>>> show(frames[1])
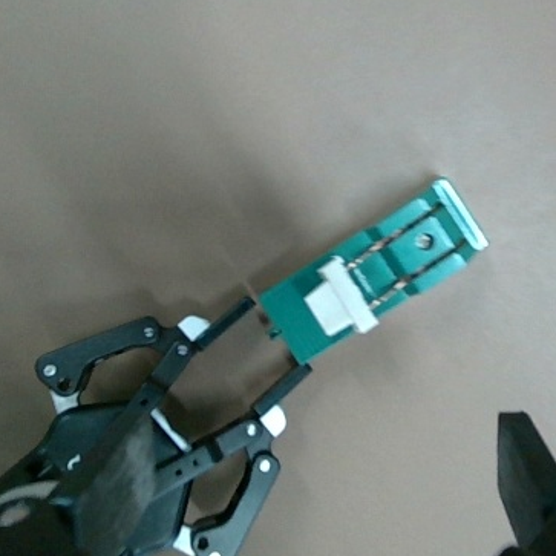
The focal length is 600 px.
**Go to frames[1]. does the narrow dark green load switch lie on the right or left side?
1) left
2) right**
2) right

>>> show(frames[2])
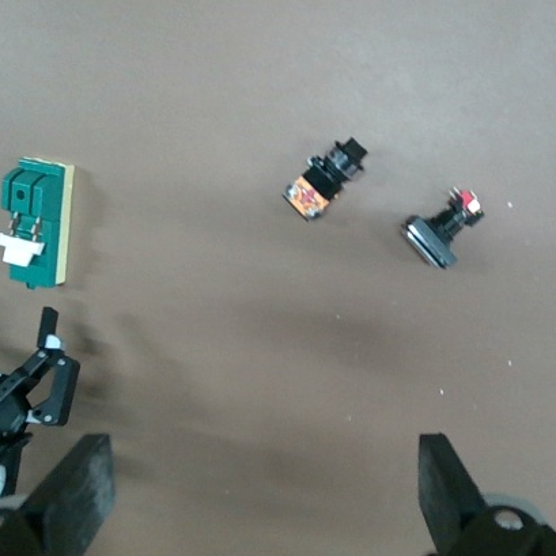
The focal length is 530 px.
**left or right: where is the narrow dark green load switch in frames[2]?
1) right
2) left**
2) left

